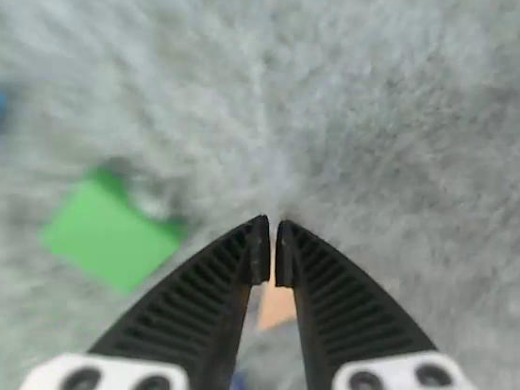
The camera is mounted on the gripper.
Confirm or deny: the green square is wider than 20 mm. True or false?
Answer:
true
